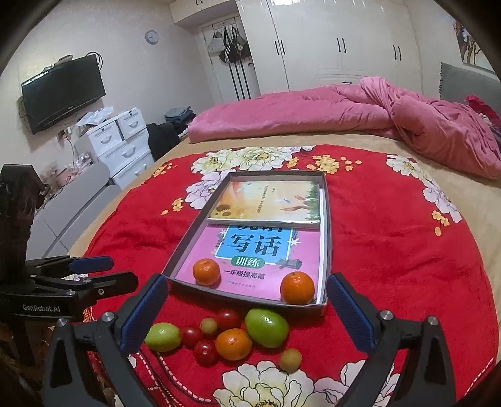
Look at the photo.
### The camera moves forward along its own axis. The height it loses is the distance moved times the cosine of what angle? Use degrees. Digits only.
52

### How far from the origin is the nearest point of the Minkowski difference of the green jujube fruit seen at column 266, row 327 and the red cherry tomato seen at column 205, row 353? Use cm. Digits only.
4.3

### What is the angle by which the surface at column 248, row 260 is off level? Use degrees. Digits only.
2

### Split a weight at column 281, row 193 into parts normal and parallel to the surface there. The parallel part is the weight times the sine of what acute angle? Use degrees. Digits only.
2

